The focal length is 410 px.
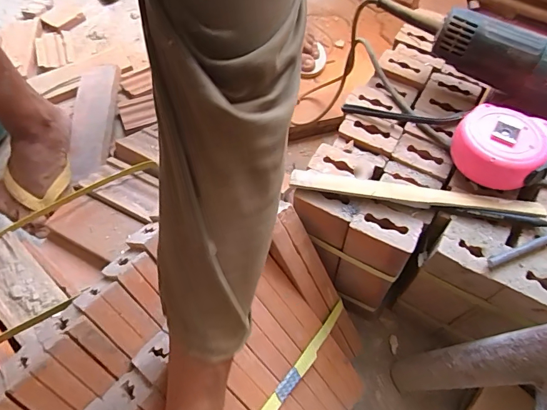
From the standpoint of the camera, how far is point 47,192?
62.2 centimetres

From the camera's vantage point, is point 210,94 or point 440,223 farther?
point 440,223

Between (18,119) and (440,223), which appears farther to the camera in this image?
(18,119)

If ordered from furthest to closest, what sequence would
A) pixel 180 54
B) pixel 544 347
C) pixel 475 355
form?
pixel 475 355
pixel 544 347
pixel 180 54

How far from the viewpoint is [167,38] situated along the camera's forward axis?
0.693ft

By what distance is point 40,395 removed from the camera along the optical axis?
361 mm

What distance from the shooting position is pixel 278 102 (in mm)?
237

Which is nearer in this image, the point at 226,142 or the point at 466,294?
the point at 226,142

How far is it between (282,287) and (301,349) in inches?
2.85

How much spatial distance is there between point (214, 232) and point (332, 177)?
0.604 ft

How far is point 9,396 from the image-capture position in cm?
34.9

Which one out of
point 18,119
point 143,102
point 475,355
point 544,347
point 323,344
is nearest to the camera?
point 544,347

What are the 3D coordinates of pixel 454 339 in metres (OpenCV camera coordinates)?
(0.229, 0.170, 0.501)

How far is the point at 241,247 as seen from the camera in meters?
0.264

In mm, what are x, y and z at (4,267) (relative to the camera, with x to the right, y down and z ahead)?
(-307, 72, 498)

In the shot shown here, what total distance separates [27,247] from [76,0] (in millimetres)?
651

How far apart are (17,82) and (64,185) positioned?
0.495ft

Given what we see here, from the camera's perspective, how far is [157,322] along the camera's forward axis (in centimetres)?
41.6

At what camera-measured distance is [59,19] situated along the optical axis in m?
0.901

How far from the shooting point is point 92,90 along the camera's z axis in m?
0.724

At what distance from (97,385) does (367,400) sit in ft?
1.052

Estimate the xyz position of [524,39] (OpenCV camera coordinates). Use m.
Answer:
(0.248, -0.164, 0.387)

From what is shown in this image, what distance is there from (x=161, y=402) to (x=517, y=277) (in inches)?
12.72
